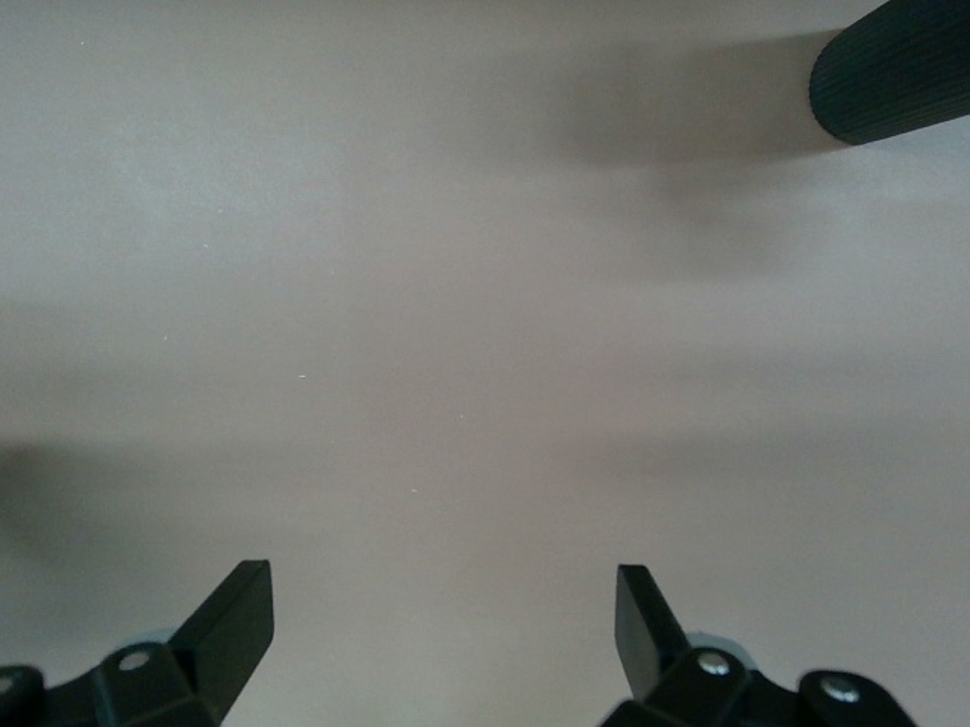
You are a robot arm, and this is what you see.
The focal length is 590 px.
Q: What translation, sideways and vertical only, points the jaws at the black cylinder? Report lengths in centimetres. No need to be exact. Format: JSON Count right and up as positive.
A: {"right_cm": 28, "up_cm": 23}
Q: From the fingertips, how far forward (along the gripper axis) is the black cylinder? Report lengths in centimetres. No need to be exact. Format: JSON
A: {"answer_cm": 25}
